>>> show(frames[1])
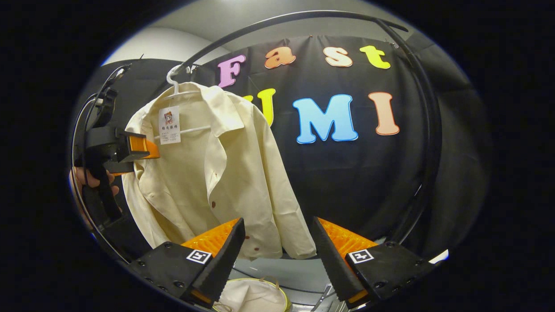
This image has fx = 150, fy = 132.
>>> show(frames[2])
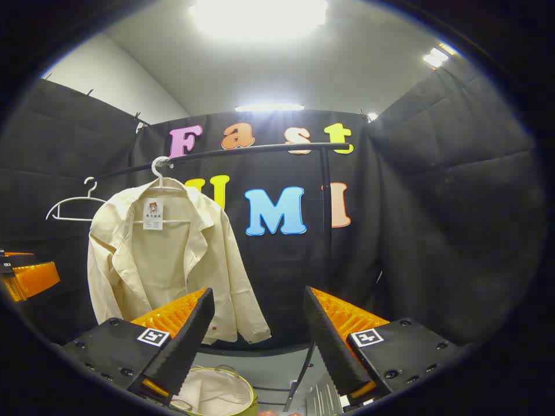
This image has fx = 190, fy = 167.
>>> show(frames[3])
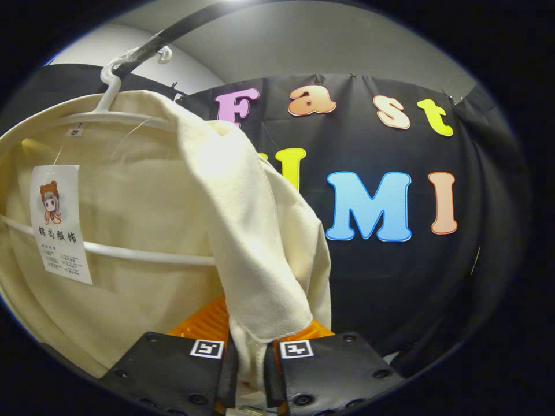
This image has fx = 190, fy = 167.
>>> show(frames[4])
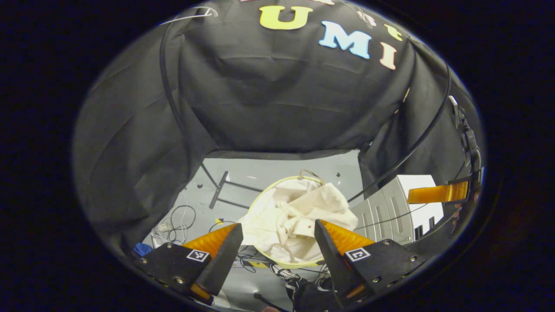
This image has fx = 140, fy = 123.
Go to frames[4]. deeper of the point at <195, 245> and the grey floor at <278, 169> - The grey floor at <278, 169>.
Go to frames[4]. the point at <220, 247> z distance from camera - 0.077m.
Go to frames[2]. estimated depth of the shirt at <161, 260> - 0.400m.
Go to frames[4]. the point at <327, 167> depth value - 0.899m.
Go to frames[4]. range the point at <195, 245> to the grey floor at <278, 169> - 0.784m.
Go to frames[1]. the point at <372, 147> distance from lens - 0.639m.
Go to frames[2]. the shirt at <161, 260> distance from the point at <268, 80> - 2.372m.
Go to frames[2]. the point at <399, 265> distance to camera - 0.775m.
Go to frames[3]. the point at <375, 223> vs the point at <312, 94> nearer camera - The point at <375, 223>.
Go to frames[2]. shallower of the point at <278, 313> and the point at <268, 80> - The point at <278, 313>.
